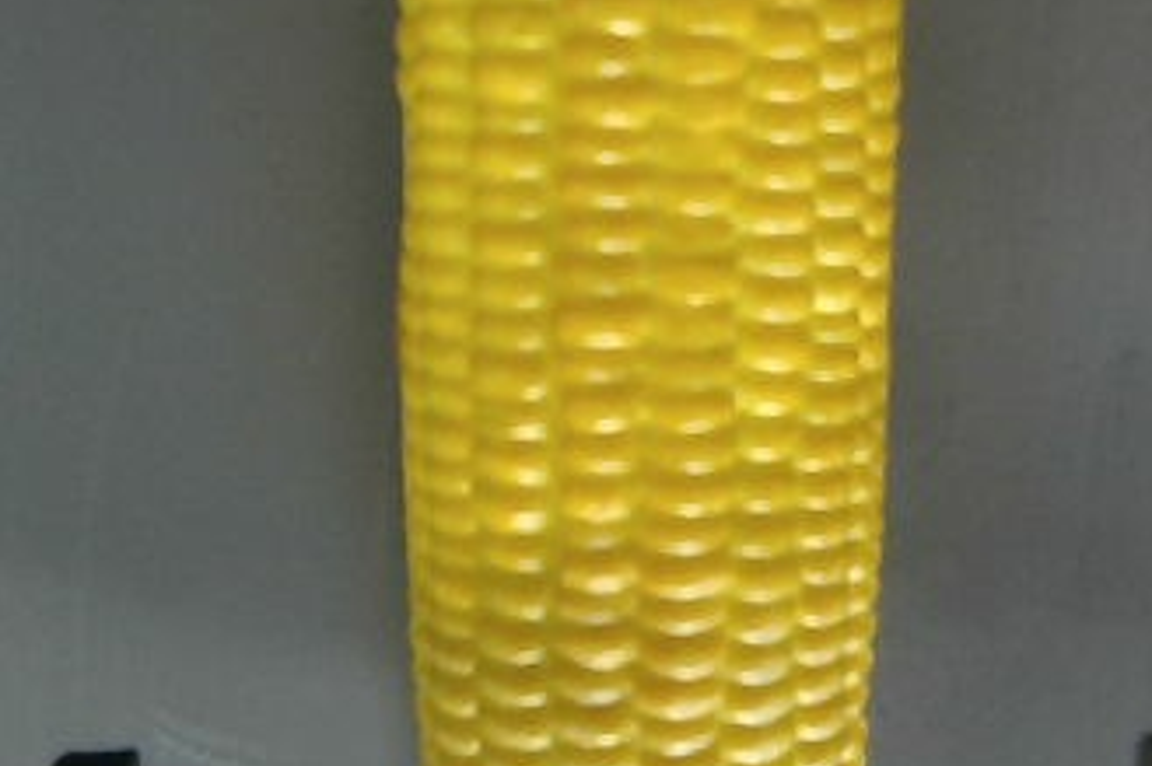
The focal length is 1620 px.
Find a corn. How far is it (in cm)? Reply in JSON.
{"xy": [649, 29], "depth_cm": 14.1}
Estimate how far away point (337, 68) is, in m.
0.189
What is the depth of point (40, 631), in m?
0.197
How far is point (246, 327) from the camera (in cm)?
19.2
